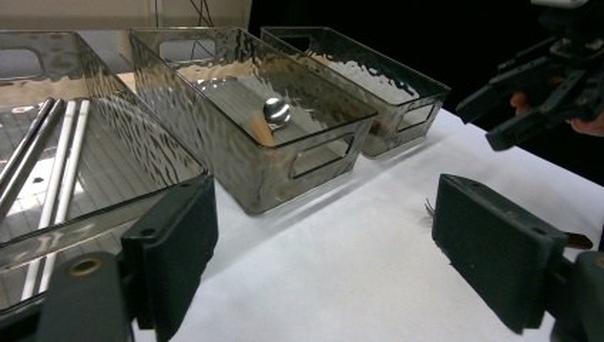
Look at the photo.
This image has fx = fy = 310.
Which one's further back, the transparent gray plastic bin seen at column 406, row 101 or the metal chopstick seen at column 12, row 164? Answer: The transparent gray plastic bin
